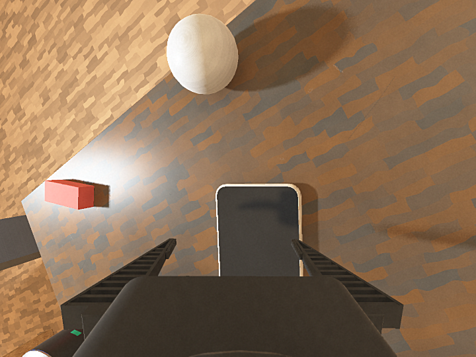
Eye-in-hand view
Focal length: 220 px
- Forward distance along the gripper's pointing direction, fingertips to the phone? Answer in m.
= 0.042
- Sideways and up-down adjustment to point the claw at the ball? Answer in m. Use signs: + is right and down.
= (-0.022, -0.127)
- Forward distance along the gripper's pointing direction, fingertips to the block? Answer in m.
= 0.123
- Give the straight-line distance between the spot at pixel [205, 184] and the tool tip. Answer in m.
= 0.083
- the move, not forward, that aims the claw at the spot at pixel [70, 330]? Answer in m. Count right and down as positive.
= (-0.131, 0.081)
